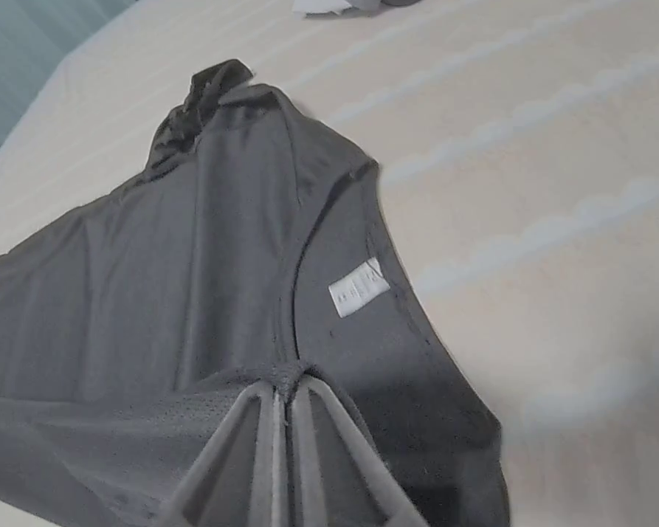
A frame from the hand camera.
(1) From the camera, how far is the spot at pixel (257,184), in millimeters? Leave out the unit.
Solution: 281
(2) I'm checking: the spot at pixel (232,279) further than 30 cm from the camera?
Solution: No.
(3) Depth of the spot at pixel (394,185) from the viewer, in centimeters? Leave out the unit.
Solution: 24
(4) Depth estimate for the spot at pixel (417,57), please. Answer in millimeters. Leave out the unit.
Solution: 279
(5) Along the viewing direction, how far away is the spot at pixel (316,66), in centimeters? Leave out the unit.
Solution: 33
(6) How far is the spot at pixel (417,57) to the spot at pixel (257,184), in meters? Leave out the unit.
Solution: 0.17
